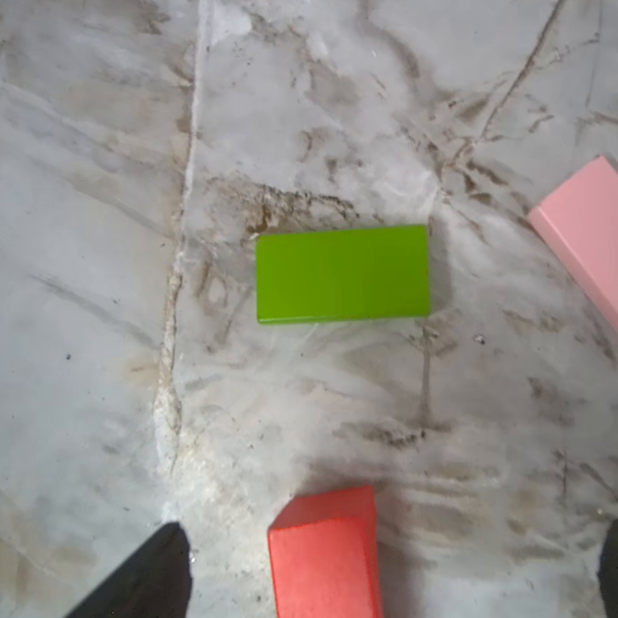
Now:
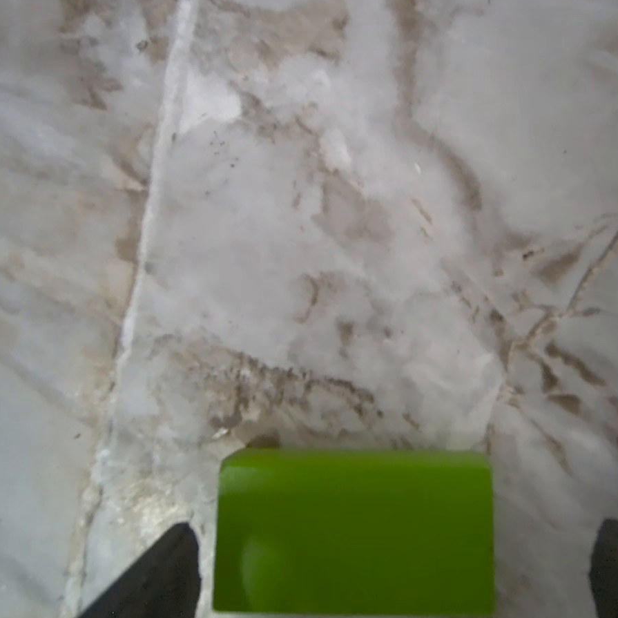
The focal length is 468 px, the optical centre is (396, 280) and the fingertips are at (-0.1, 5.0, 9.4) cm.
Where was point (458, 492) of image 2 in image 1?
[404, 241]
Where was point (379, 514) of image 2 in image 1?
[354, 257]
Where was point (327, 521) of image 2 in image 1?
[322, 264]
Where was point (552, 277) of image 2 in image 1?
[469, 117]
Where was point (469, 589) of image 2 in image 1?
[413, 295]
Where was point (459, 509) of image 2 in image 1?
[404, 250]
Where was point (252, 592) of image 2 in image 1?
[279, 308]
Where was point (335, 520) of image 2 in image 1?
[327, 263]
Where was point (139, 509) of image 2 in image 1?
[207, 287]
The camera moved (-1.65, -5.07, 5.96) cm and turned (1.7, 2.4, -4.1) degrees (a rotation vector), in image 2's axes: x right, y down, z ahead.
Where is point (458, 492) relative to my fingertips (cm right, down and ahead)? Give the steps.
In image 1: (404, 241)
Lens distortion: small
Without the rotation = (404, 241) rotated by (-1.7, -2.4, 4.1) degrees = (387, 255)
Shift in y = 255 - 492 = -237 px
Pixels from centre = 255 - 280 = -25 px
Depth = (focal length × move down - pixels from centre × move ahead) / shift = (468 × (-5.07) - (-25) × 5.96) / (-237) = (-2372.76 - (-149)) / (-237) = -2223.76 / (-237) = 9.4 cm
Right of the camera ≈ 1.3 cm
Down from the camera ≈ 4.0 cm
From the fingertips = (right, down, depth) - fingertips = (1.3, 4.0, 9.4) - (-0.1, 5.0, 9.4) = (1.4, -1.0, 0.0) cm
Between the fingers? yes
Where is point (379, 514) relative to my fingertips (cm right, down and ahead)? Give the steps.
In image 1: (354, 257)
Lens distortion: small
Without the rotation = (354, 257) rotated by (-1.7, -2.4, 4.1) degrees = (335, 267)
Shift in y = 267 - 514 = -247 px
Pixels from centre = 267 - 280 = -13 px
Depth = (focal length × move down - pixels from centre × move ahead) / shift = (468 × (-5.07) - (-13) × 5.96) / (-247) = (-2372.76 - (-77.48)) / (-247) = -2295.28 / (-247) = 9.3 cm
Right of the camera ≈ -0.3 cm
Down from the camera ≈ 4.3 cm
From the fingertips = (right, down, depth) - fingertips = (-0.3, 4.3, 9.3) - (-0.1, 5.0, 9.4) = (-0.2, -0.7, -0.1) cm
Between the fingers? yes
